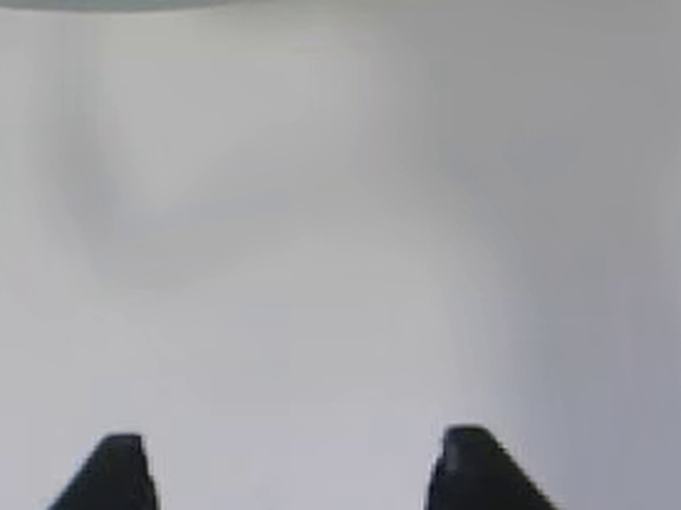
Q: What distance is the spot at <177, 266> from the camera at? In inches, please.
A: 11.1
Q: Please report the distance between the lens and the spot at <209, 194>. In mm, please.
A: 280
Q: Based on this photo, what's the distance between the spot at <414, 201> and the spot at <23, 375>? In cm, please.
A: 10.2
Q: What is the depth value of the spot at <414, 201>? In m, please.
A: 0.277
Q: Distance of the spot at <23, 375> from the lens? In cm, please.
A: 28.9
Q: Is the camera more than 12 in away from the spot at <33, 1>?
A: Nope.
